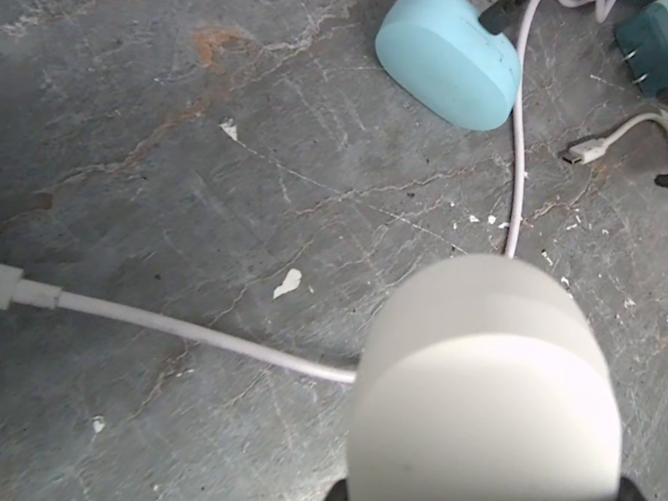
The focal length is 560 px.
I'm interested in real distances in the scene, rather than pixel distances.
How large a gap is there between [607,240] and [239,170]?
0.170 metres

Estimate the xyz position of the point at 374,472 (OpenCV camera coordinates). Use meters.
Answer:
(0.007, 0.029, 0.083)

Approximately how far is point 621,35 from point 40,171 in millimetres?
253

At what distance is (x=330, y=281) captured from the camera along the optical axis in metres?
0.212

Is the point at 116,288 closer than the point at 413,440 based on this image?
No

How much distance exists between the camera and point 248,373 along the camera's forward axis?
20.5 centimetres

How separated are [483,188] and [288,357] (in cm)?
10.0

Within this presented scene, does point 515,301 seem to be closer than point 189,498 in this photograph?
Yes

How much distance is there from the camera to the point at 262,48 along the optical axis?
20.9cm

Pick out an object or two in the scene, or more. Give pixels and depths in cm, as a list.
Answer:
- blue case (453, 67): 19.5 cm
- white headset case (482, 422): 7.6 cm

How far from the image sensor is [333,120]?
0.707ft

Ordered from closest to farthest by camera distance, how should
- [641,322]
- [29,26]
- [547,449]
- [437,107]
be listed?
[547,449]
[29,26]
[437,107]
[641,322]

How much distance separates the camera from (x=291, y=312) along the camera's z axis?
0.209 m

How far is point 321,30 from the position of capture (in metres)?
0.215

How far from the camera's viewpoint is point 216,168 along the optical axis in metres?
0.203

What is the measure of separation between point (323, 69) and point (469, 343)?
0.532 ft

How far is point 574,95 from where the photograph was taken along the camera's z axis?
24.9 centimetres

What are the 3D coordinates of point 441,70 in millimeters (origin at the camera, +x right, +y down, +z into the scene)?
(40, -63, 199)
